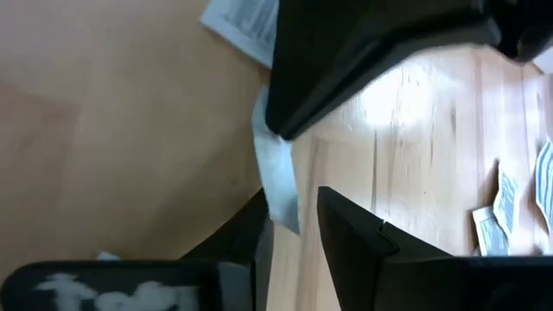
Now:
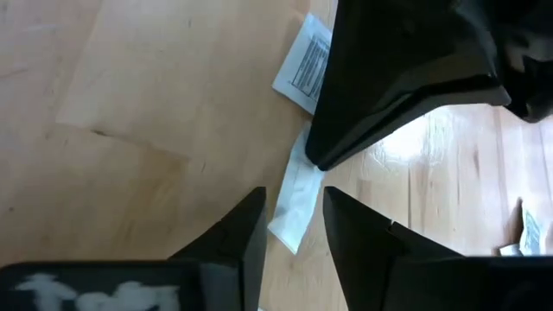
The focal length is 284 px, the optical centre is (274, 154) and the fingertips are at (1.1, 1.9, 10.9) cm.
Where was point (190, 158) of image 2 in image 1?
[82, 108]
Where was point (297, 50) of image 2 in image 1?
out of view
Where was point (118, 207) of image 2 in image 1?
out of view
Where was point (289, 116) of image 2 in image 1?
[228, 60]
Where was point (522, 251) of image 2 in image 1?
[495, 214]
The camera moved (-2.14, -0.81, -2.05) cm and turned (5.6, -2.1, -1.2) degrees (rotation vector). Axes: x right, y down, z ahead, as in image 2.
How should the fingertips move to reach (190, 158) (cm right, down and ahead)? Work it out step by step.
Match in image 1: (82, 108)
Lens distortion: small
Corrected for the turn = (82, 108) rotated by (-5.6, 2.1, 1.2) degrees = (100, 133)
Disparity in x = 100 - 190 = -90 px
Pixels from centre = 100 - 274 = -174 px
Depth = (focal length * move right - pixels from centre * move ahead) / disparity = (284 * (-2.14) - (-174) * (-2.05)) / (-90) = (-607.76 - 356.7) / (-90) = -964.46 / (-90) = 10.7 cm
Right of the camera = (x - centre x) * depth / focal length = (190 - 274) * 10.7 / 284 = -3.2 cm
Down from the camera = (y - centre y) * depth / focal length = (158 - 154) * 10.7 / 284 = 0.2 cm
Offset = (right, down, depth) - fingertips = (-3.2, 0.2, 10.7) - (1.1, 1.9, 10.9) = (-4.3, -1.7, -0.2) cm
Between the fingers? maybe
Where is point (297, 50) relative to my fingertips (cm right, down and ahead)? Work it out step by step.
Match in image 1: out of view, so can't triangulate
Estimated depth ≈ 14.2 cm
Right of the camera = (x - centre x) * depth / focal length = (297 - 274) * 14.2 / 284 = 1.1 cm
Down from the camera = (y - centre y) * depth / focal length = (50 - 154) * 14.2 / 284 = -5.2 cm
Offset = (right, down, depth) - fingertips = (1.1, -5.2, 14.2) - (1.1, 1.9, 10.9) = (0.0, -7.1, 3.3) cm
Between the fingers? no
